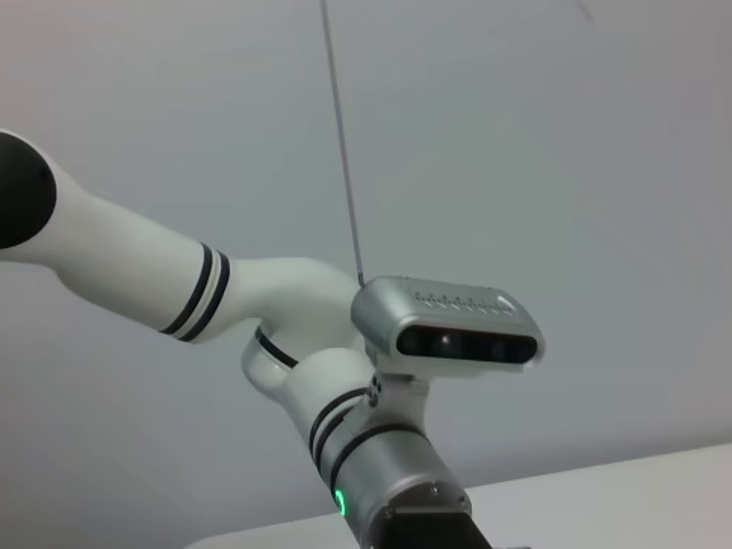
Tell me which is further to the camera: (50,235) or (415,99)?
(415,99)

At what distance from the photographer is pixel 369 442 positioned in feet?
1.70

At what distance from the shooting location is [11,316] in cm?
84.8

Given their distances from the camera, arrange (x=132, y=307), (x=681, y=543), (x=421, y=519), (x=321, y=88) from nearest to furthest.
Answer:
(x=421, y=519)
(x=132, y=307)
(x=681, y=543)
(x=321, y=88)

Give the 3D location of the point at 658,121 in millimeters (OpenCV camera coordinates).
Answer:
(287, -150, 893)

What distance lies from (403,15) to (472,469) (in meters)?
0.45

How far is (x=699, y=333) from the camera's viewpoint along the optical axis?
92.2 cm

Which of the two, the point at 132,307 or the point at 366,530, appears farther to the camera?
the point at 132,307

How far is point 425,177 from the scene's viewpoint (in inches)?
34.38

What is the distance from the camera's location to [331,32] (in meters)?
0.85

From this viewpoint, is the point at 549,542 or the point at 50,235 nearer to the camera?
the point at 50,235

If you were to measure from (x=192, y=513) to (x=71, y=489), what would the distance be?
11.4cm

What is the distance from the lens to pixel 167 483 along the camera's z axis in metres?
0.88

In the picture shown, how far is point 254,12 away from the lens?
0.84 m

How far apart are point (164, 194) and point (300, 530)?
13.22 inches

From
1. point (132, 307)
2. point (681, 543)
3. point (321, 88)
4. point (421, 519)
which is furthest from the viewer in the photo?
point (321, 88)

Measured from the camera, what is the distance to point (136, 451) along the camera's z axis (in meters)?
0.88

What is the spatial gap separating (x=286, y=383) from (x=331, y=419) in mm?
59

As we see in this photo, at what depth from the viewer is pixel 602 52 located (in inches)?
34.57

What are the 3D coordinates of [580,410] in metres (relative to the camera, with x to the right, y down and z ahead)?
(0.214, 0.136, 0.918)

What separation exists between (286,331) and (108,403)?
33.3cm

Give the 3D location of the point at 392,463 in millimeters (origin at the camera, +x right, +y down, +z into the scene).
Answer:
(14, 102, 497)

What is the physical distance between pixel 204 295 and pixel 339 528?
1.195 ft
